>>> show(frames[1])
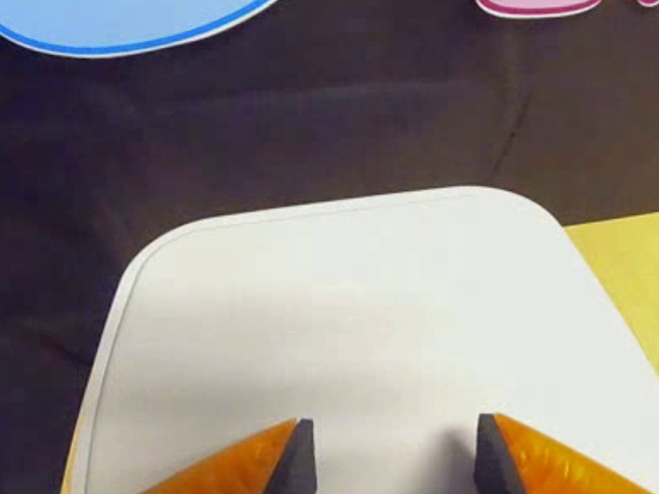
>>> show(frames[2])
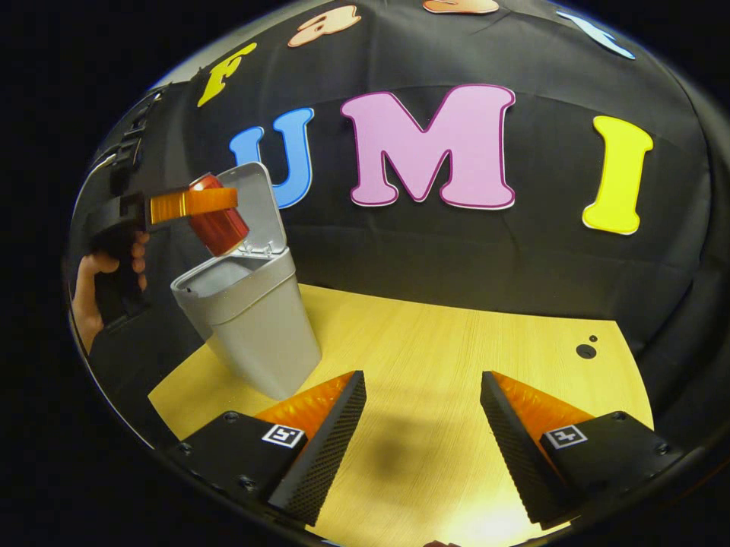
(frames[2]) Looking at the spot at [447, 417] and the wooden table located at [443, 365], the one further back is the wooden table located at [443, 365].
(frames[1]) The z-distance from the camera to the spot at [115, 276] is 24.1 inches.
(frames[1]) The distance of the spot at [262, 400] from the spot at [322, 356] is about 1.2 inches.
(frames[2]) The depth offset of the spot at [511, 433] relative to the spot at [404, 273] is -22.3 inches.
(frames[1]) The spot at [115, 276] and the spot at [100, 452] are 18.3 inches apart.
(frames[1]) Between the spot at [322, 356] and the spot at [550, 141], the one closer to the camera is the spot at [322, 356].
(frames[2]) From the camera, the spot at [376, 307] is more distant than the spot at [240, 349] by 14.5 inches.
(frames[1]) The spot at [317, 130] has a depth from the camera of 18.5 inches.
